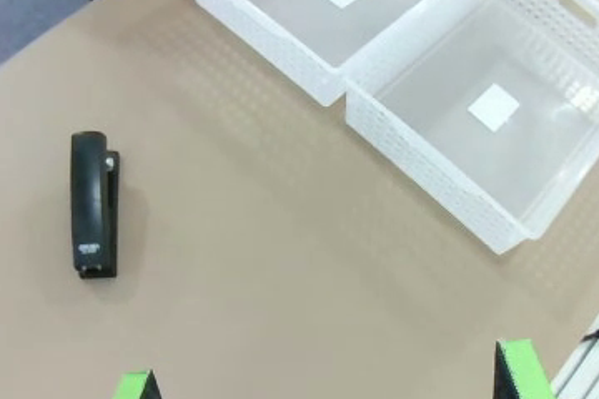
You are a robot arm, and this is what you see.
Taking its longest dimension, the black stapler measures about 4.7 in.
